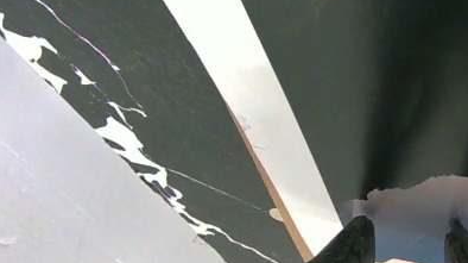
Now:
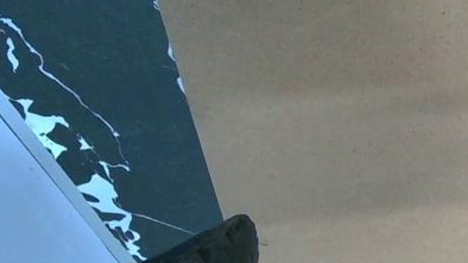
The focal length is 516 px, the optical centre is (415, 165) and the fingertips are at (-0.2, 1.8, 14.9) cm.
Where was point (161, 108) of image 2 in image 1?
[158, 36]
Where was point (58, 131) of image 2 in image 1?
[48, 58]
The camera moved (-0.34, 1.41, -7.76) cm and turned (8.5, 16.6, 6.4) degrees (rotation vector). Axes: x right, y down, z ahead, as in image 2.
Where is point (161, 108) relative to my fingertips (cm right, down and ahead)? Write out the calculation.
Match in image 1: (158, 36)
Lens distortion: small
With the camera's turn undone = (158, 36) rotated by (-8.5, -16.6, -6.4) degrees = (-69, 140)
Disparity in x = -69 - 161 = -230 px
Pixels from centre = -69 - 415 = -484 px
Depth = (focal length · move right - pixels from centre · move ahead) / disparity = (516 · (-0.34) - (-484) · (-7.76)) / (-230) = (-175.44 - 3755.84) / (-230) = -3931.28 / (-230) = 17.1 cm
Right of the camera = (x - centre x) · depth / focal length = (161 - 415) · 17.1 / 516 = -8.4 cm
Down from the camera = (y - centre y) · depth / focal length = (108 - 165) · 17.1 / 516 = -1.9 cm
From the fingertips = (right, down, depth) - fingertips = (-8.4, -1.9, 17.1) - (-0.2, 1.8, 14.9) = (-8.2, -3.7, 2.2) cm
Is that point where the fingertips would close? no
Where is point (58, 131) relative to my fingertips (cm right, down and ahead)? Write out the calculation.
Match in image 1: (48, 58)
Lens distortion: small
With the camera's turn undone = (48, 58) rotated by (-8.5, -16.6, -6.4) degrees = (-245, 179)
Disparity in x = -245 - 58 = -303 px
Pixels from centre = -245 - 415 = -660 px
Depth = (focal length · move right - pixels from centre · move ahead) / disparity = (516 · (-0.34) - (-660) · (-7.76)) / (-303) = (-175.44 - 5121.6) / (-303) = -5297.04 / (-303) = 17.5 cm
Right of the camera ≈ -12.3 cm
Down from the camera ≈ -1.2 cm
From the fingertips = (right, down, depth) - fingertips = (-12.3, -1.2, 17.5) - (-0.2, 1.8, 14.9) = (-12.1, -3.0, 2.6) cm
Is that point where the fingertips would close? no
